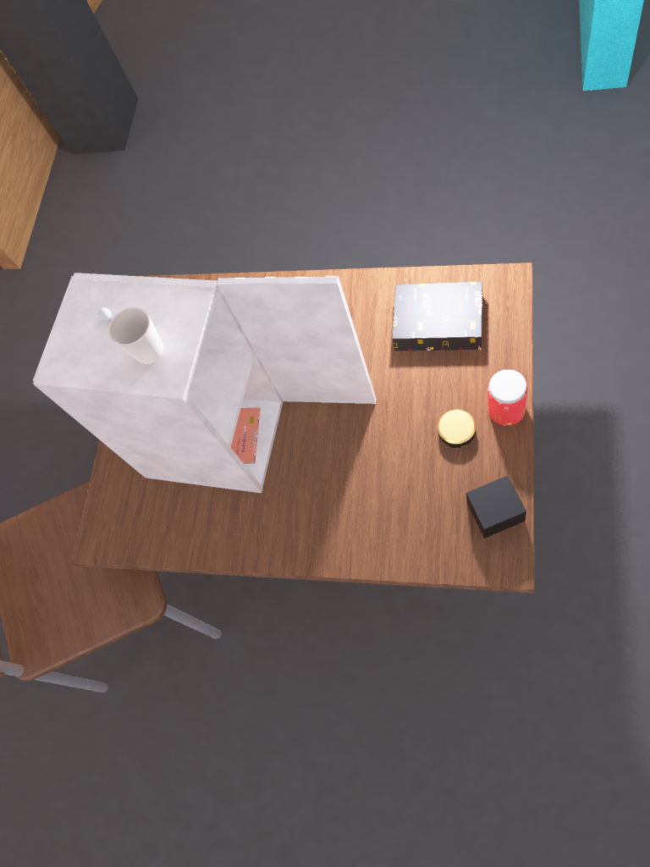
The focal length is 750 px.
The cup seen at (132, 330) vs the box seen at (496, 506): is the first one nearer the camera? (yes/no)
yes
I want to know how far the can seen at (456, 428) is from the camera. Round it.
170 centimetres
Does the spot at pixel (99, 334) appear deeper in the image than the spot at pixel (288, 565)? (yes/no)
no
